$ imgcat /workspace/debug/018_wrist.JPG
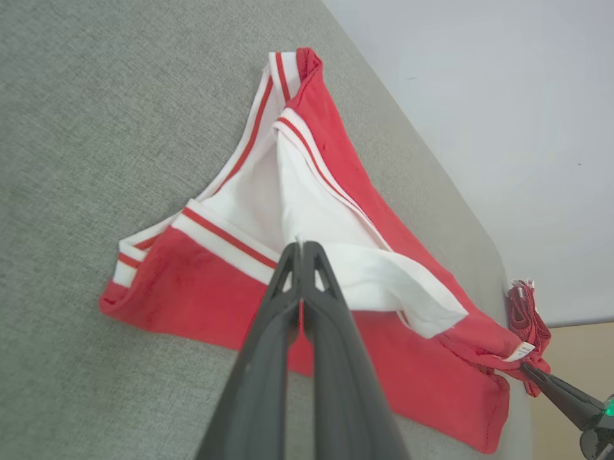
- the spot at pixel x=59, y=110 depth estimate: 12.5 centimetres
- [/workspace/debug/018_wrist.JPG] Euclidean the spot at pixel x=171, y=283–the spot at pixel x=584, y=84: 76.0 centimetres
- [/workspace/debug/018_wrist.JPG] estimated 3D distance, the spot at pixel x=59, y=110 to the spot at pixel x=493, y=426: 48.7 centimetres
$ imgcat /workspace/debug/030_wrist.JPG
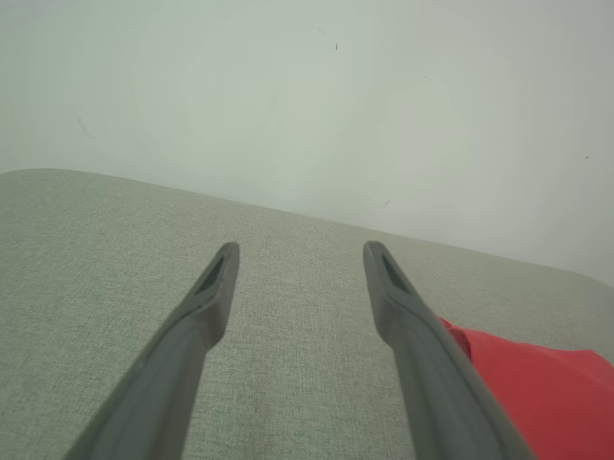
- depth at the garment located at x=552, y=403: 21.1 centimetres
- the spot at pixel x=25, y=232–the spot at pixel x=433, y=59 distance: 63.3 centimetres
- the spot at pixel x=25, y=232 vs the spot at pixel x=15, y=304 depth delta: 6.9 centimetres
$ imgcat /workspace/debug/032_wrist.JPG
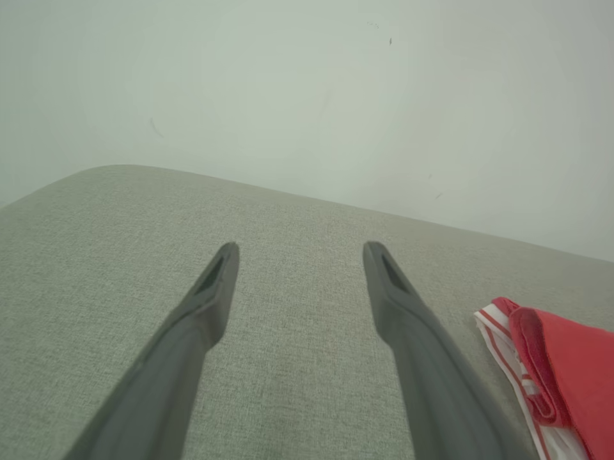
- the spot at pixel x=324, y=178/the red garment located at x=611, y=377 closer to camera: the red garment located at x=611, y=377
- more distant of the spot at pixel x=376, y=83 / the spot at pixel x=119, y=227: the spot at pixel x=376, y=83
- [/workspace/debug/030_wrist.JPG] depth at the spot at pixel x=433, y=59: 54.6 centimetres
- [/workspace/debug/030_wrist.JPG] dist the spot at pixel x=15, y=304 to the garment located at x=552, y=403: 39.5 centimetres
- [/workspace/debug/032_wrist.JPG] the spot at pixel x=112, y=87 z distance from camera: 57.9 centimetres
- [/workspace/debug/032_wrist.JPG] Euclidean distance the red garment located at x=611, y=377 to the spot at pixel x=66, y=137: 88.0 centimetres
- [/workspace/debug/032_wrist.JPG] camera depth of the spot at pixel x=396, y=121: 59.1 centimetres
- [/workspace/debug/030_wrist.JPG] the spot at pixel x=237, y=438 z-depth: 17.2 centimetres
